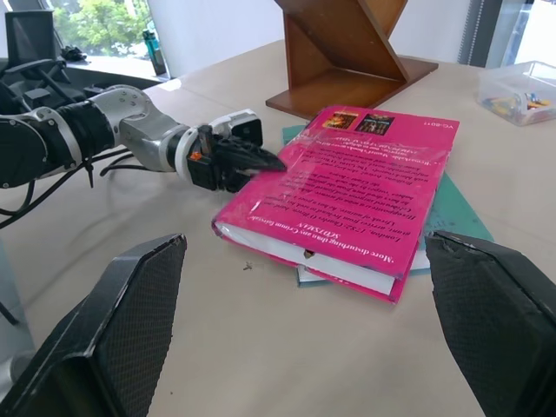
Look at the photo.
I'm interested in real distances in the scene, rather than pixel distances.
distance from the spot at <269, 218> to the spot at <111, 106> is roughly 0.225 meters
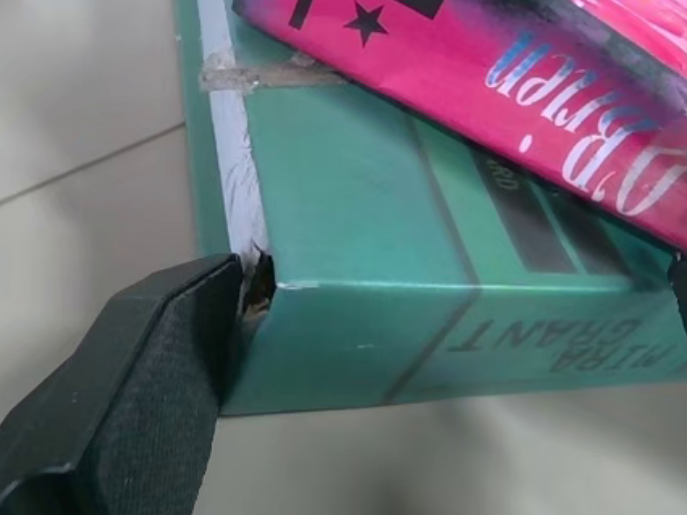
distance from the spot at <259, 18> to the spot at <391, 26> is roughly 0.021 meters
